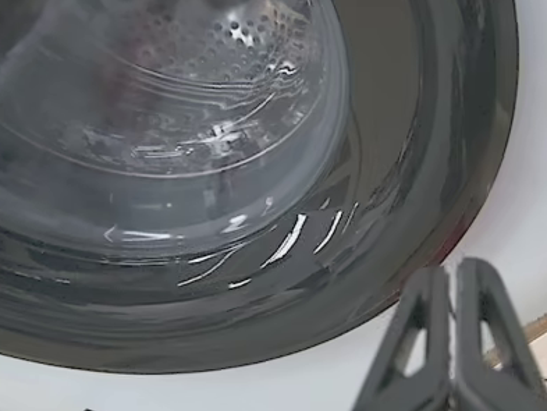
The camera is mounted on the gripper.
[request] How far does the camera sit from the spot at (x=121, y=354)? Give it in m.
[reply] 0.552 m
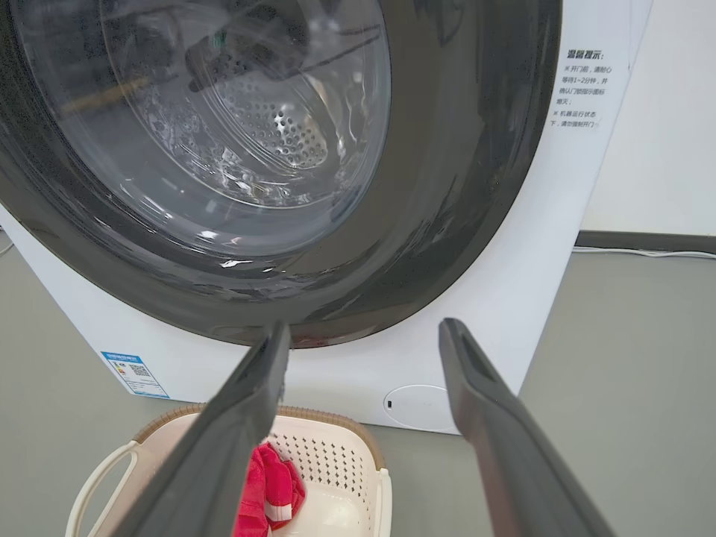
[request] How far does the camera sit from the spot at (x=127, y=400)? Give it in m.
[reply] 0.622 m
